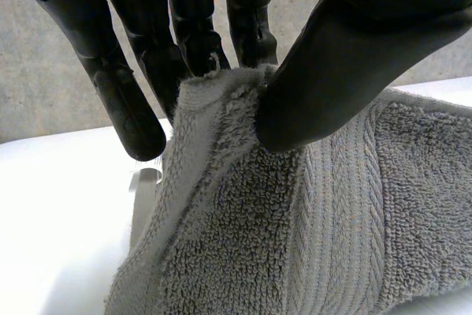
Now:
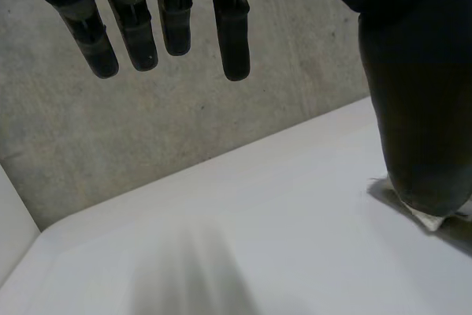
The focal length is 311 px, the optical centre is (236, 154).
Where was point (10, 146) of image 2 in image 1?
out of view
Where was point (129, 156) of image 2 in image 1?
[93, 96]
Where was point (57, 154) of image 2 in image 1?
[21, 76]
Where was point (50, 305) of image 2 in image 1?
out of view
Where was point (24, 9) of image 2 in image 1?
out of view
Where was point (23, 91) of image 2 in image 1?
out of view
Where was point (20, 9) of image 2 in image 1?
out of view
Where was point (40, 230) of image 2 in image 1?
out of view
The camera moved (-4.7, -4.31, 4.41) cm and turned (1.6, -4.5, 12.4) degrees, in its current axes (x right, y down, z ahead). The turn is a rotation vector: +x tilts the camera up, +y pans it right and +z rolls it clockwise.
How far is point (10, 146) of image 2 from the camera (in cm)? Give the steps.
Same point in image 1: out of view, so can't triangulate
Depth by eye ≈ 52.4 cm
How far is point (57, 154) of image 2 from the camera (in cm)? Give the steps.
Same point in image 1: (21, 76)
Lens distortion: small
Without the rotation = (21, 76) rotated by (-1.6, 4.5, -12.4) degrees = (46, 131)
Disparity in y = 131 - 154 = -23 px
Pixels from centre = 131 - 154 = -23 px
Depth = (focal length · move down - pixels from centre · move ahead) / disparity = (311 · (-4.31) - (-23) · 4.41) / (-23) = (-1340.41 - (-101.43)) / (-23) = -1238.98 / (-23) = 53.9 cm
